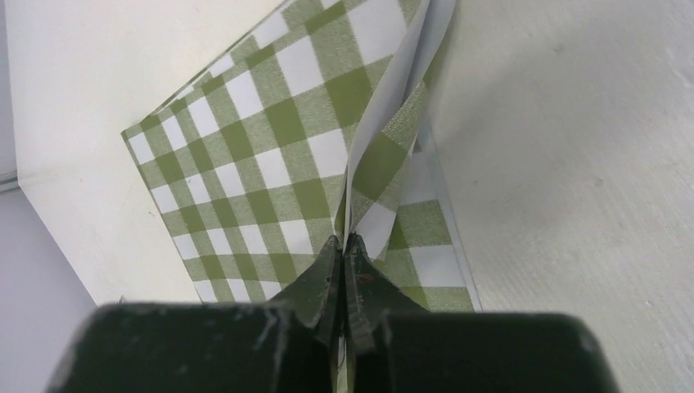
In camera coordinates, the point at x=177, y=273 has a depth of 15.2 inches.
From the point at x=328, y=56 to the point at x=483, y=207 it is 4.0 inches.
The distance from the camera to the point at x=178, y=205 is 12.6 inches.
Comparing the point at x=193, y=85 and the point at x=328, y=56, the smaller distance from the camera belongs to the point at x=328, y=56.
